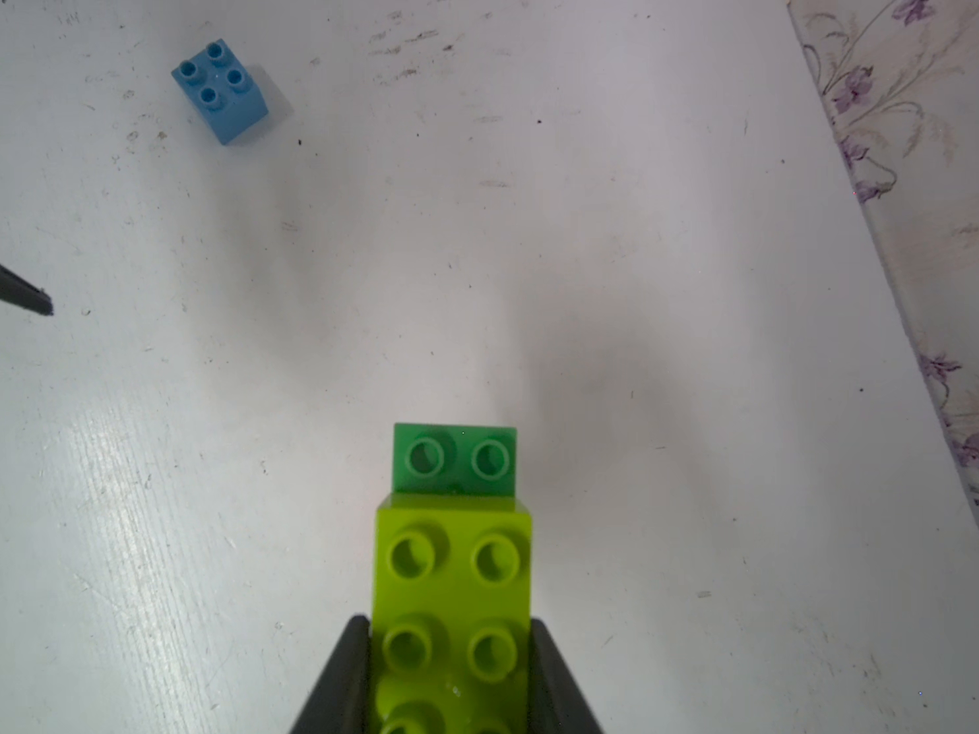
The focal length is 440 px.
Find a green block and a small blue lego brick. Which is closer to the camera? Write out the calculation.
Green block: at (452, 545), depth ≈ 8.7 cm
Small blue lego brick: at (215, 80), depth ≈ 22.2 cm
Depths: 8.7 < 22.2
Answer: green block
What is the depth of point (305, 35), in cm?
24.6
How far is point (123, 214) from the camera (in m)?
0.230
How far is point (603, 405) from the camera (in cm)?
25.1
